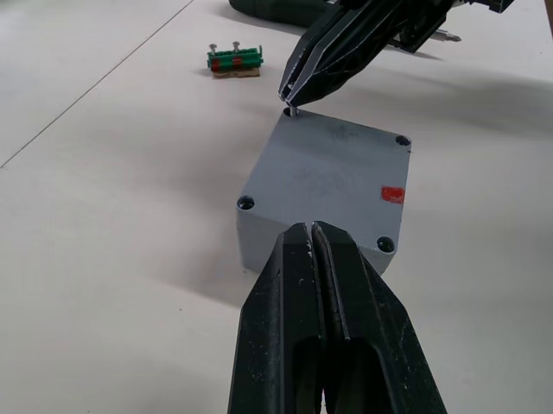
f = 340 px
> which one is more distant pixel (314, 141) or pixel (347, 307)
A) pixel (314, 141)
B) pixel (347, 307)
A)
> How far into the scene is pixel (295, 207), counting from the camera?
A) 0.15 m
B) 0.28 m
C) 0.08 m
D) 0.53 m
A)
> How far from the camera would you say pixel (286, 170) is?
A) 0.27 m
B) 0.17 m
B)
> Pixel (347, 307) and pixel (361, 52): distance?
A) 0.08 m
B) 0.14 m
B)
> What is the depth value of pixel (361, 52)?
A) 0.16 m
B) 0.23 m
A)
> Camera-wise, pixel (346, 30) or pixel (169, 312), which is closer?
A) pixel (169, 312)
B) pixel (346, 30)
B)
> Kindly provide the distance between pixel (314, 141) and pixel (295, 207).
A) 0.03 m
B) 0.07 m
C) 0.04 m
C)
